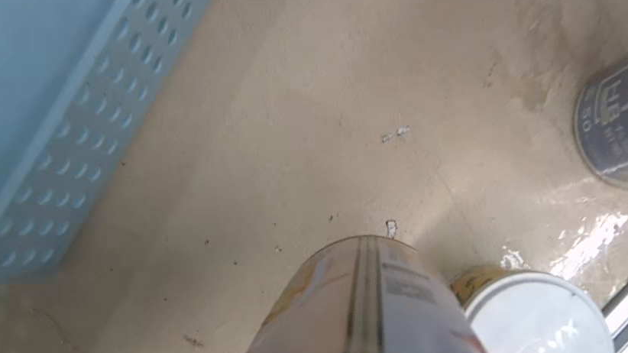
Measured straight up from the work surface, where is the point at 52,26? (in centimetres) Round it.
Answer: 0 cm
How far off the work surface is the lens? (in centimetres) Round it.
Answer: 27 cm
